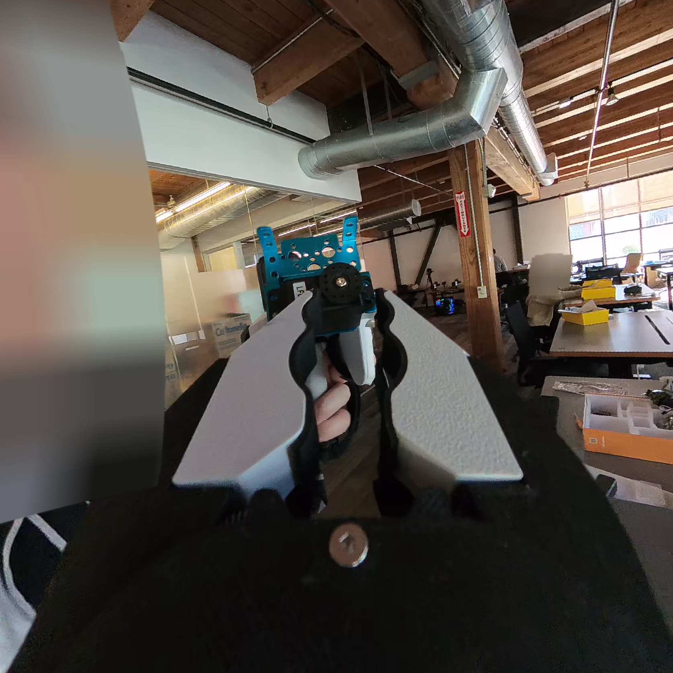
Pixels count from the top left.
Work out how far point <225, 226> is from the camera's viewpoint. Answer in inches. Around 187.7 in.
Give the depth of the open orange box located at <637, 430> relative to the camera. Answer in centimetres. 107.3 cm, roughly.
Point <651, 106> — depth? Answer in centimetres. Point <651, 106> sits about 419.0 cm away.
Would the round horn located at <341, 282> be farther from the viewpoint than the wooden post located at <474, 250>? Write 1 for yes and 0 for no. 0
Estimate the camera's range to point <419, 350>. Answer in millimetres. Its depth is about 95 mm.
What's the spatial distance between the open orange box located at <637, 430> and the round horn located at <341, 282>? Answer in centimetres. It's about 141.9 cm.
